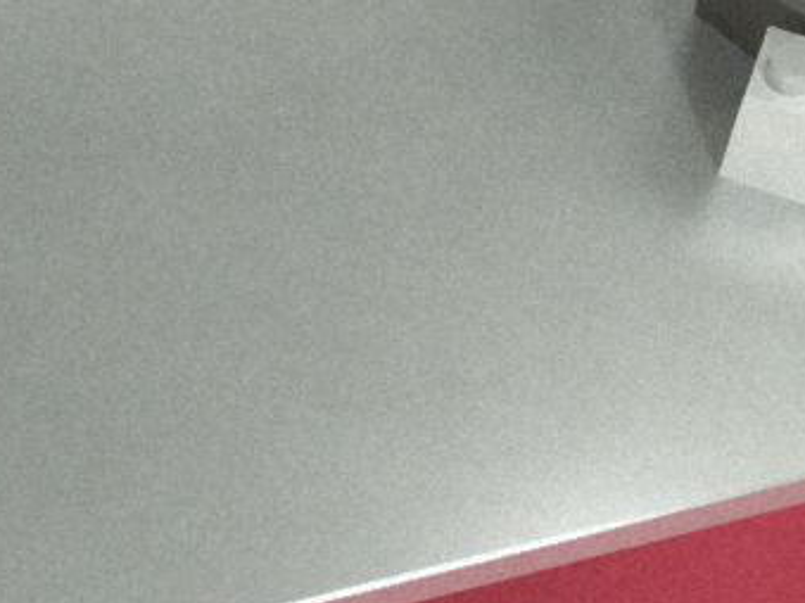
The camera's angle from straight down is 36°.
